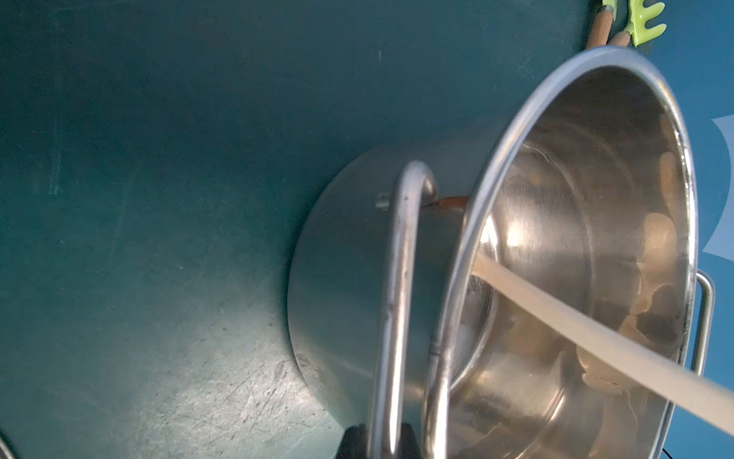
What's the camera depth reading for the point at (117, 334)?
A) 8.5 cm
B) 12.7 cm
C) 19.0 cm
C) 19.0 cm

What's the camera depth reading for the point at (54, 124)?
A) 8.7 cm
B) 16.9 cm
B) 16.9 cm

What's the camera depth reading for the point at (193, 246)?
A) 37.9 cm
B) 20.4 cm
B) 20.4 cm

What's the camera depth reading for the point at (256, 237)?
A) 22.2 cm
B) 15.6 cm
A) 22.2 cm

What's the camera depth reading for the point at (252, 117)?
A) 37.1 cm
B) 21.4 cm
B) 21.4 cm

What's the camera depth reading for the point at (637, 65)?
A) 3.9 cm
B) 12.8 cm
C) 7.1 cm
B) 12.8 cm

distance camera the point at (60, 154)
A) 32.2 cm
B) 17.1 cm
B) 17.1 cm

